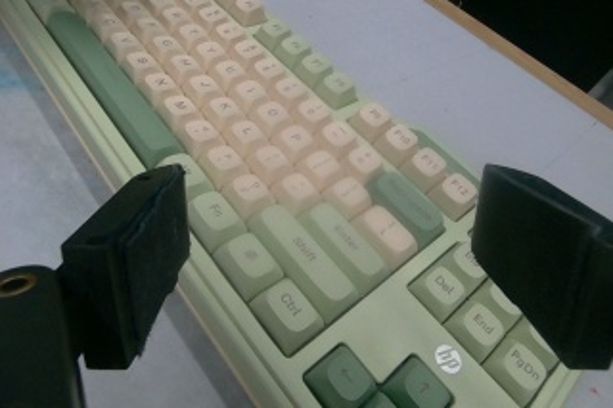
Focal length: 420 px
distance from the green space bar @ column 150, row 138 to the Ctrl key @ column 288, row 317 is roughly 0.096 metres
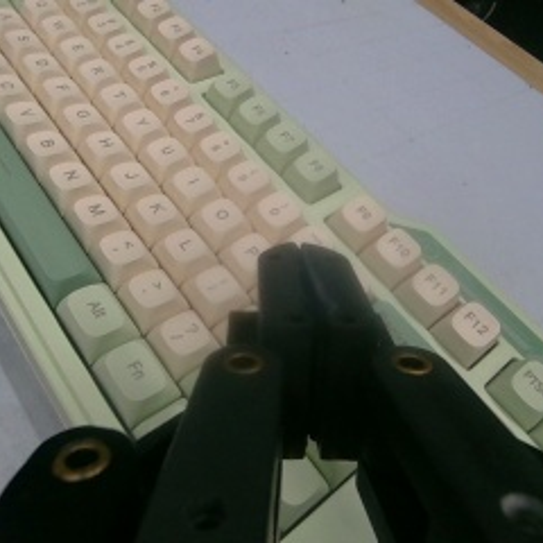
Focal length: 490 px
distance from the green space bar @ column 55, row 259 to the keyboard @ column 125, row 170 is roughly 0.046 metres
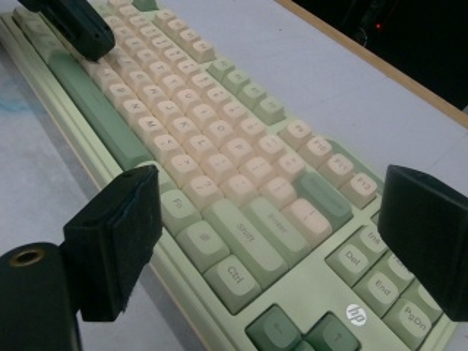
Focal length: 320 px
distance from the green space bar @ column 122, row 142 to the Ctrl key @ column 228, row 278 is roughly 0.099 metres
